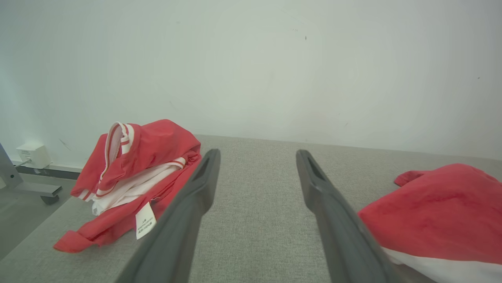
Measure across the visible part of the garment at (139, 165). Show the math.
Actual size ≈ 19.1 cm
Endpoints: (92, 244), (167, 120)
Apparent size = √((167 - 92)² + (244 - 120)²) = 145 px
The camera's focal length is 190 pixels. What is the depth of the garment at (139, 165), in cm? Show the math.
Depth = focal length · actual size / apparent size = 190 · 19.1 / 145 = 25.0 cm
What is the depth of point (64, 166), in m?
0.759
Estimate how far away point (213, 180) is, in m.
0.091
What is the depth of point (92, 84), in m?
0.604
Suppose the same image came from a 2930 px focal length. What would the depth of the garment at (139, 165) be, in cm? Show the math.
Depth = focal length · actual size / apparent size = 2930 · 19.1 / 145 = 386.0 cm
